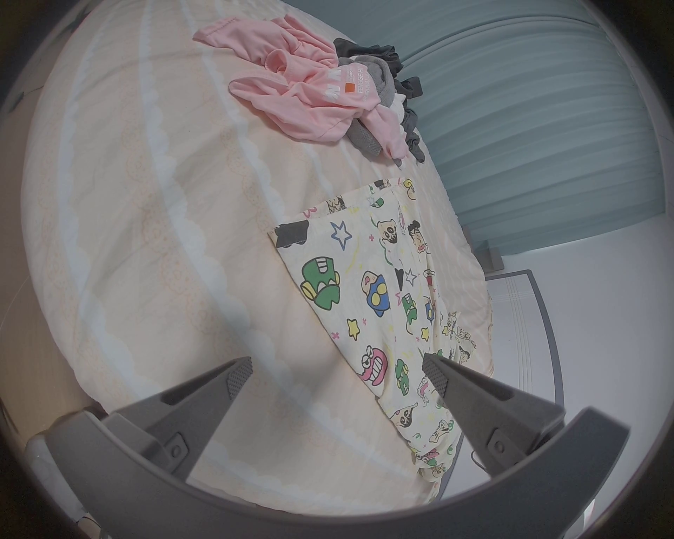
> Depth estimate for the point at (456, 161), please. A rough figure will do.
108 cm
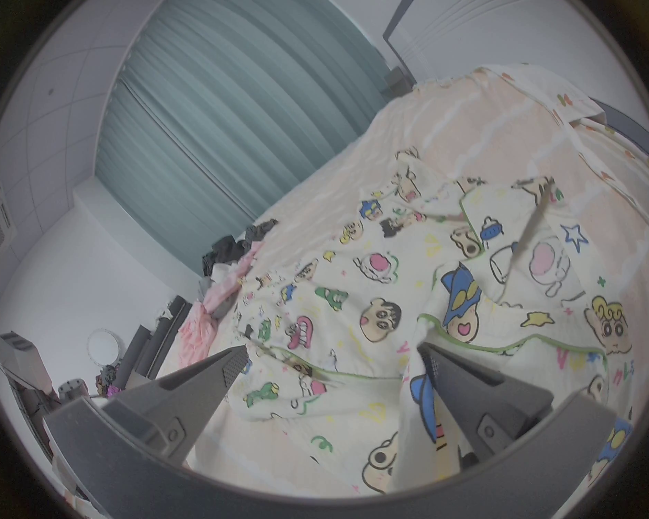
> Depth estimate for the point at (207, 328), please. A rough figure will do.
44 cm
